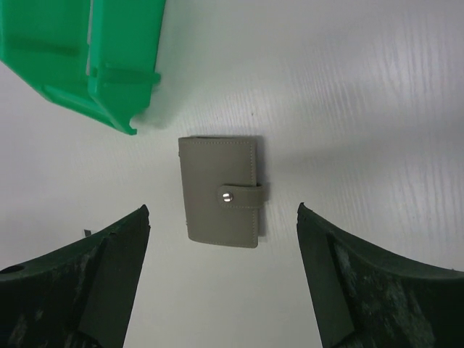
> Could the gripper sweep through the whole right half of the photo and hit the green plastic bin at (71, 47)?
no
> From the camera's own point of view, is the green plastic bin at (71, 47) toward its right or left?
left
